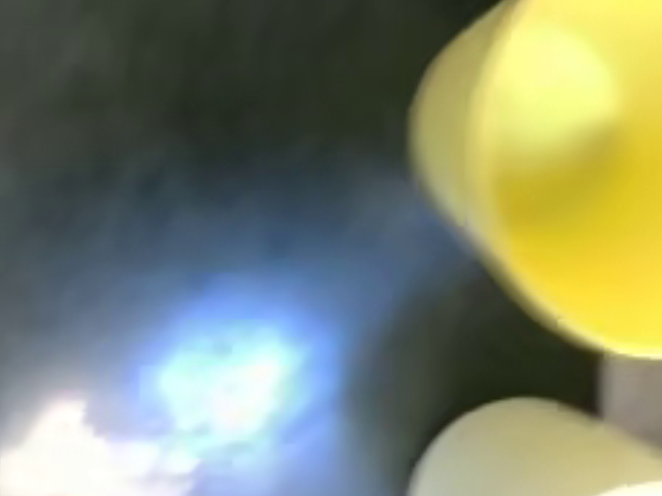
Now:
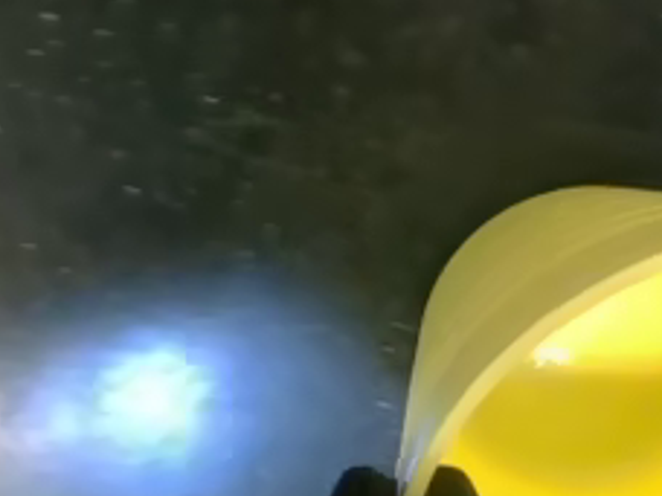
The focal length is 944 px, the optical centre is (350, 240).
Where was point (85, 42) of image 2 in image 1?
out of view
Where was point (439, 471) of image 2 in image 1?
on the gripper
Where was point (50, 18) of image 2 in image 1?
out of view
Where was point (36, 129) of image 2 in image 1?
out of view
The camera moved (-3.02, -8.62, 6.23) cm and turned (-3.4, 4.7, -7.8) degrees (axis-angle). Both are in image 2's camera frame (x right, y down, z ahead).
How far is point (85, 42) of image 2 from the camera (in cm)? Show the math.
In image 1: out of view, so can't triangulate
Depth by eye ≈ 14.3 cm
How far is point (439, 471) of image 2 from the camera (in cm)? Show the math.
In image 1: it moves with the camera, so can't triangulate
Depth by eye ≈ 9.3 cm
